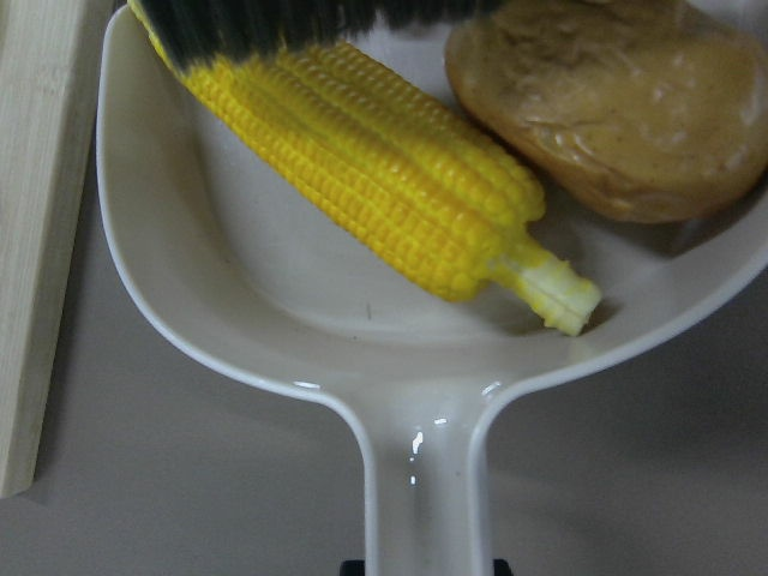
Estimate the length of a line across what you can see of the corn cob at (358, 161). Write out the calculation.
True size ~ 5.0 cm
Edges: (321, 209), (416, 87)
Apparent size = sqrt((416 - 321)**2 + (209 - 87)**2) = 155 px
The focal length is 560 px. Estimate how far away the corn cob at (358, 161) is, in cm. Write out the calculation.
Depth = focal length * true size / apparent size = 560 * 5.0 / 155 = 18.1 cm
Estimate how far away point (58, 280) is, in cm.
25.1
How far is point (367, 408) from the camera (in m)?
0.15
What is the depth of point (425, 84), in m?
0.21
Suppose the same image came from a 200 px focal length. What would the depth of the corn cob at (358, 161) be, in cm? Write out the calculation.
Depth = focal length * true size / apparent size = 200 * 5.0 / 155 = 6.5 cm
